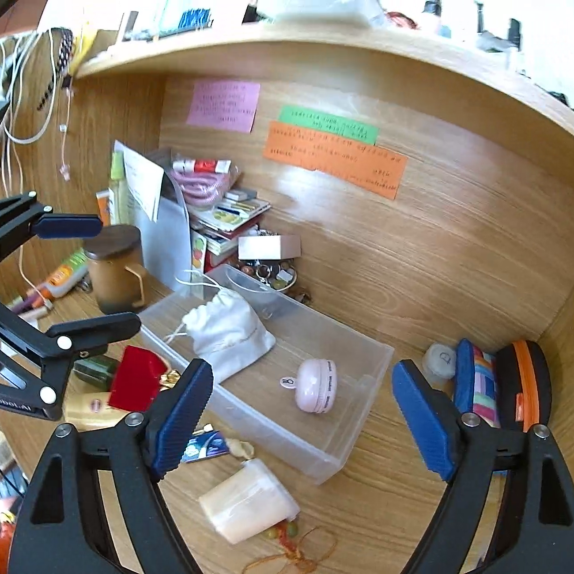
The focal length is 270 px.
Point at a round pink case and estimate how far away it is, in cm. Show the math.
Pixel: (316, 384)
Edge pixels: (294, 386), (337, 386)
Apparent size = 337 - 294 = 43 px
Real size ≈ 4.4 cm
Depth = focal length · real size / apparent size = 270 · 4.4 / 43 = 27.6 cm
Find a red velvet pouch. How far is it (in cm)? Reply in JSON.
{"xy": [135, 384], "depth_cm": 23.2}
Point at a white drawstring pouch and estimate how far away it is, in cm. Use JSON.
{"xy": [228, 331], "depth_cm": 30.0}
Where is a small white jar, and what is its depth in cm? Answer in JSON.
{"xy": [439, 360], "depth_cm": 37.2}
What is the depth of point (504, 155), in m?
0.237
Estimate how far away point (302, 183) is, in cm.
38.2
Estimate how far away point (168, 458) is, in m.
0.063
